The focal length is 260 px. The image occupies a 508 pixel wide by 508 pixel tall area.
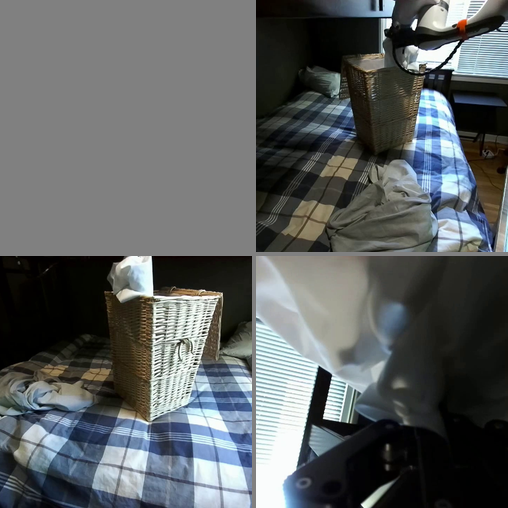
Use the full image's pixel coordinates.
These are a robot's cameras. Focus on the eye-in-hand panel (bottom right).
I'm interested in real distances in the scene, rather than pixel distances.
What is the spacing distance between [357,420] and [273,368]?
558 millimetres

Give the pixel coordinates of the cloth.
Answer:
[418, 347]

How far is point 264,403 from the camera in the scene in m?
1.275

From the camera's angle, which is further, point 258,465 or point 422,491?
point 258,465

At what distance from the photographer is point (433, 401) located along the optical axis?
0.132 m

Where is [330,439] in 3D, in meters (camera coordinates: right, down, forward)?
(-0.166, 0.187, 0.829)

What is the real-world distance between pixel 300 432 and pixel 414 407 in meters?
1.324

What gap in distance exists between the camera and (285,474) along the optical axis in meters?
1.303

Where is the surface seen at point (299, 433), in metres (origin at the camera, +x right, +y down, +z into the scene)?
(-0.434, 0.271, 1.349)

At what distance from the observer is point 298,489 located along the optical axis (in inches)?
3.25

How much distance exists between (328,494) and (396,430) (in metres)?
0.044

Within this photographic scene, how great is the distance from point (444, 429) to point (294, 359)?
133.3 cm

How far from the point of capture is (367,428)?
0.392 ft

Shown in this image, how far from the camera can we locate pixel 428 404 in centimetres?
13.1

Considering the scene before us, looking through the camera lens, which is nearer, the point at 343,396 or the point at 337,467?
the point at 337,467

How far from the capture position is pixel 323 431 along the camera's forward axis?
3.006 feet

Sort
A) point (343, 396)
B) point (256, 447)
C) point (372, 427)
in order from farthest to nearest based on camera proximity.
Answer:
point (343, 396), point (256, 447), point (372, 427)

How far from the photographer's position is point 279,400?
4.294 feet
